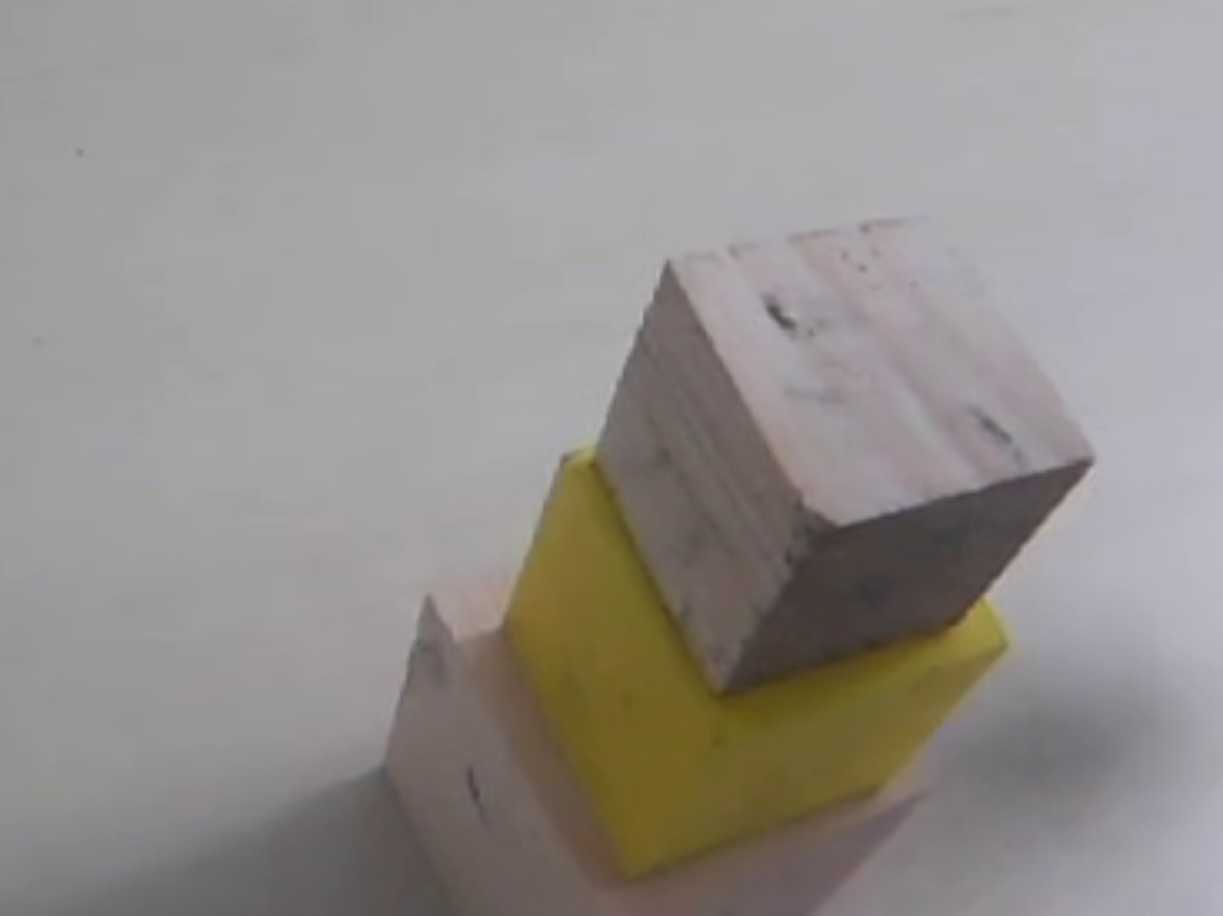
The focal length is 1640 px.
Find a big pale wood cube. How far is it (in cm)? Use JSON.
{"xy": [488, 787], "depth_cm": 33.7}
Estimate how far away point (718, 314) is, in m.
0.237
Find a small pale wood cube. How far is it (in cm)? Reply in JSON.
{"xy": [834, 448], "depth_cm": 23.0}
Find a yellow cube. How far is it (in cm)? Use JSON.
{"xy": [688, 771], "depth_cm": 27.0}
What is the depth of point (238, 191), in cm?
49.1
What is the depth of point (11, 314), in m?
0.448
